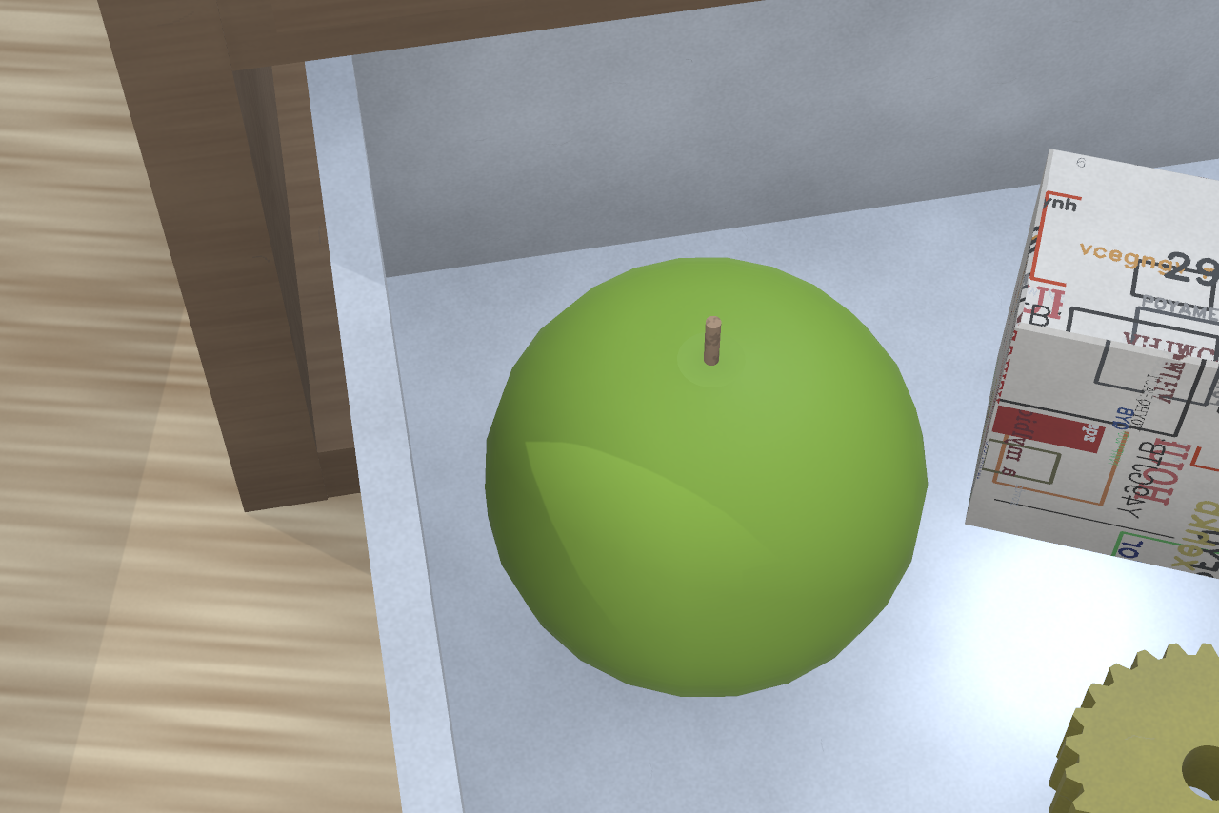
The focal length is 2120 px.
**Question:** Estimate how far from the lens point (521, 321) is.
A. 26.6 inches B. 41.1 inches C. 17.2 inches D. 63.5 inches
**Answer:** C

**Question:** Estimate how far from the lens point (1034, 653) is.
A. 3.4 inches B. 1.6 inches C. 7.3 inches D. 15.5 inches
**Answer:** D

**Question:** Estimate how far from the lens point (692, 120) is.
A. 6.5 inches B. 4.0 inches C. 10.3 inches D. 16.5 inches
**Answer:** D

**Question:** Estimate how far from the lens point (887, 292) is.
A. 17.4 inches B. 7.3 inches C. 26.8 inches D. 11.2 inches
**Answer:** A

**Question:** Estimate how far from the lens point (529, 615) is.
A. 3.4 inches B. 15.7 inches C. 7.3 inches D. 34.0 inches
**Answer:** B

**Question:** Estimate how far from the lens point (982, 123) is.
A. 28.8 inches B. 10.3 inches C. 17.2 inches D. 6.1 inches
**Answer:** C

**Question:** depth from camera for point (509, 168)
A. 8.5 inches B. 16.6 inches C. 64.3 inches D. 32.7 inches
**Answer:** B

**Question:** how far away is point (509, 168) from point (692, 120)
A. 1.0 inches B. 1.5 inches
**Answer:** B

